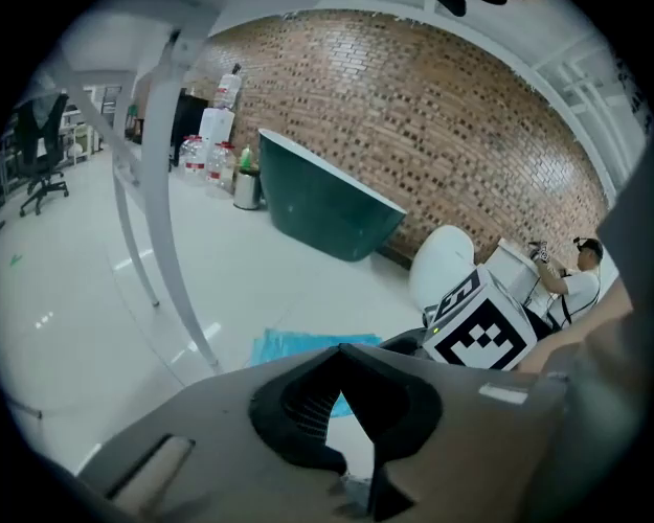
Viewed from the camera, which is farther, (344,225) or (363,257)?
(363,257)

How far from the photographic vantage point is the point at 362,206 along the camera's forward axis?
85.6cm

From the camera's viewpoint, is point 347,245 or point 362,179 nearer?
point 347,245

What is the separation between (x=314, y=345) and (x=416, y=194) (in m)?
1.373

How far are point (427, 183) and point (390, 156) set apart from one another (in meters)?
0.386

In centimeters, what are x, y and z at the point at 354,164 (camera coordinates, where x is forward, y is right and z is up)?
(127.2, 23.8, 86.9)

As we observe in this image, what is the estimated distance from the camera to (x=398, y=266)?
1440 mm

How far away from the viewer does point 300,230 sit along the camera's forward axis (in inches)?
42.39

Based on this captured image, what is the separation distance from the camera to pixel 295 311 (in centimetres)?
69.1

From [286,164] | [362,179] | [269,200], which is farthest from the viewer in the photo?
[362,179]

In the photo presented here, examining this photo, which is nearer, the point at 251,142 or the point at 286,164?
the point at 286,164

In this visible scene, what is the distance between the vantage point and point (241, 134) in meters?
1.486

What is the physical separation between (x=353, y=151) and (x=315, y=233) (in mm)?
863

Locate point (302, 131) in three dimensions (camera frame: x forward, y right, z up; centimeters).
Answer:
(127.8, -24.4, 126.8)

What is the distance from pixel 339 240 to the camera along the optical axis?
1037mm

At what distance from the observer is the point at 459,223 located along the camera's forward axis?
3.712ft

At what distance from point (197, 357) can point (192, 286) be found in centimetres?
31.9

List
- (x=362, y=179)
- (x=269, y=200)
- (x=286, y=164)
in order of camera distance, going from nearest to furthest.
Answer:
(x=286, y=164) < (x=269, y=200) < (x=362, y=179)

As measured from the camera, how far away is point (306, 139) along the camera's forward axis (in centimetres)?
130.6

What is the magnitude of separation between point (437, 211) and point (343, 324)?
124.2 centimetres

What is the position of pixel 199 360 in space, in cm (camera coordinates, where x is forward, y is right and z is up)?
(38.5, -41.8, -32.0)

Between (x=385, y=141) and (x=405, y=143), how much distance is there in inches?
6.56

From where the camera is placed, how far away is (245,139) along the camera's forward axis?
1.501 meters
